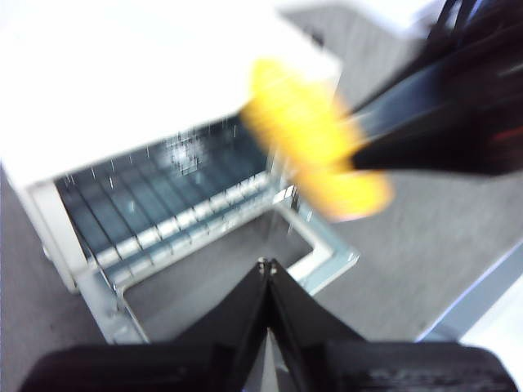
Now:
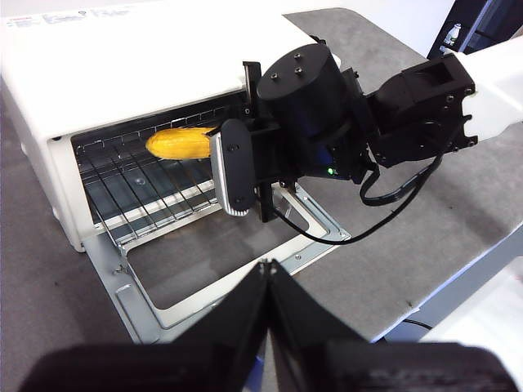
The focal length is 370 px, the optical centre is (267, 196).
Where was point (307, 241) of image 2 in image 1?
[313, 266]
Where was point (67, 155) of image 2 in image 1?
[51, 200]
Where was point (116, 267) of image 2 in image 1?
[112, 308]
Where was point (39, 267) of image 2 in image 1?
[32, 309]
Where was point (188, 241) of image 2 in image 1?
[187, 271]
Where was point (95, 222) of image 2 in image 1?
[87, 259]
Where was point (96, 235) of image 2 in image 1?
[91, 275]
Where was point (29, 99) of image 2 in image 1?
[7, 142]
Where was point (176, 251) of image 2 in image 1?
[176, 283]
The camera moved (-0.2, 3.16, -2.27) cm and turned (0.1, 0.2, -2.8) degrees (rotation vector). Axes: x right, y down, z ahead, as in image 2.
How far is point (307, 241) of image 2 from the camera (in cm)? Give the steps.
Match in image 1: (313, 266)
Lens distortion: small
Without the rotation = (313, 266) rotated by (-0.1, -0.2, 2.8) degrees = (308, 269)
Shift in y = 269 - 241 = 28 px
Pixels from centre = 269 - 196 = 73 px
Depth = (focal length × move down - pixels from centre × move ahead) / shift = (370 × 3.16 - 73 × (-2.27)) / 28 = (1169.2 - (-165.71)) / 28 = 1334.91 / 28 = 47.7 cm
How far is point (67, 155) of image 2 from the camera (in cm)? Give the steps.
Match in image 1: (51, 200)
Lens distortion: small
Without the rotation = (51, 200) rotated by (-0.1, -0.2, 2.8) degrees = (49, 190)
Shift in y = 190 - 155 = 35 px
Pixels from centre = 190 - 196 = -6 px
Depth = (focal length × move down - pixels from centre × move ahead) / shift = (370 × 3.16 - (-6) × (-2.27)) / 35 = (1169.2 - 13.62) / 35 = 1155.58 / 35 = 33.0 cm
